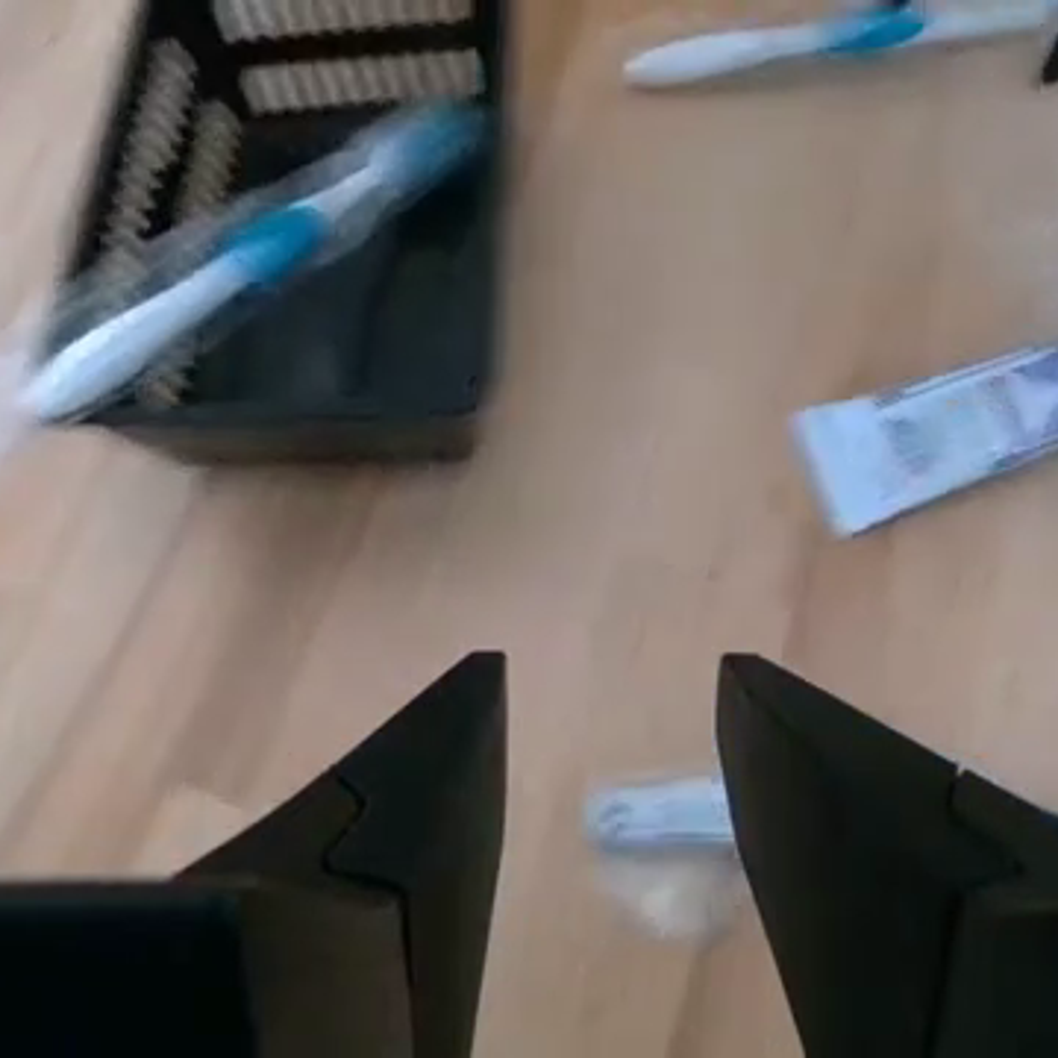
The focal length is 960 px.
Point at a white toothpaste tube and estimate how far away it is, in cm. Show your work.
Location: (912, 442)
Endpoints: (1004, 357), (1033, 459)
Span in pixels = sqrt((1033 - 1004)^2 + (459 - 357)^2) = 106 px
Physical span: about 2.7 cm
Distance from the camera = focal length * physical span / span in pixels = 960 * 2.7 / 106 = 24.5 cm
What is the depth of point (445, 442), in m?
0.24
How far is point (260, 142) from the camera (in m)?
0.31
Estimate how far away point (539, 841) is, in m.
0.22
